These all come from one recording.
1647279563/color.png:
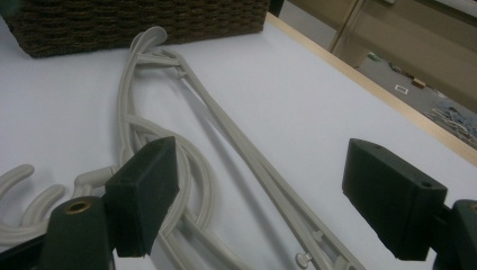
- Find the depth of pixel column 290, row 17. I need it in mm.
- ~2325 millimeters.
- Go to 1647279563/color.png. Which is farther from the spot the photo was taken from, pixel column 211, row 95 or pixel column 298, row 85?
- Pixel column 298, row 85.
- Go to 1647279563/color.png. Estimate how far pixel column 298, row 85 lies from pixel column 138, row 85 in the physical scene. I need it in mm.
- ~231 millimeters.
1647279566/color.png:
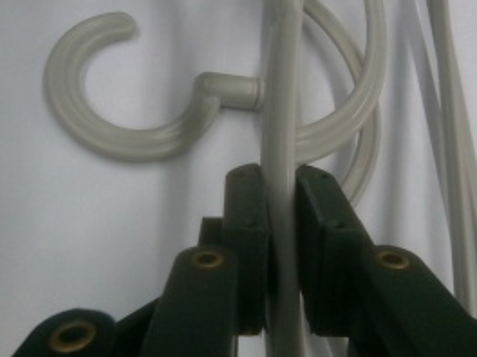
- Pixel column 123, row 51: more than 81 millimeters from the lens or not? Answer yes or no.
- Yes.
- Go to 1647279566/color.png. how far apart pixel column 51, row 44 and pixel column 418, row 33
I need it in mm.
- ~192 millimeters.
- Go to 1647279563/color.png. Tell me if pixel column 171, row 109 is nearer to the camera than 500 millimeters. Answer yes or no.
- Yes.
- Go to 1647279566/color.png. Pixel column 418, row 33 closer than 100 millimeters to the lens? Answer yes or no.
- No.
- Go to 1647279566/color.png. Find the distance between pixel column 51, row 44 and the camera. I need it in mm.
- ~153 millimeters.
